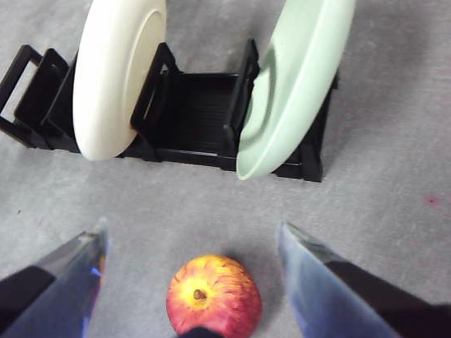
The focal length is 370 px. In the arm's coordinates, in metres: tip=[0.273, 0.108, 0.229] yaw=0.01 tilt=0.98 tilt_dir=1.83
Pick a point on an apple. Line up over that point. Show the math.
Apple: at (212, 299)
Going straight down, the gripper lands at: (281, 325)
Gap right in the image ~ -0.039 m
Gap up in the image ~ 0.009 m
Image right, in the arm's axes = (cos(yaw), sin(yaw)) = (cos(0.01), sin(0.01)) = (1.000, 0.010)
Image up, in the arm's axes = (-sin(yaw), cos(yaw)) = (-0.010, 1.000)
Move = gap right * image right + gap up * image up = -0.039 * (1.000, 0.010) + 0.009 * (-0.010, 1.000) = (-0.039, 0.009) m
Goal = tip + move = (0.273, 0.108) + (-0.039, 0.009) = (0.234, 0.117) m
Length of the move = sqrt((-0.039)**2 + 0.009**2) = 0.040 m
Already lined up (within 0.02 m)? 0.040 >= 0.02, so no
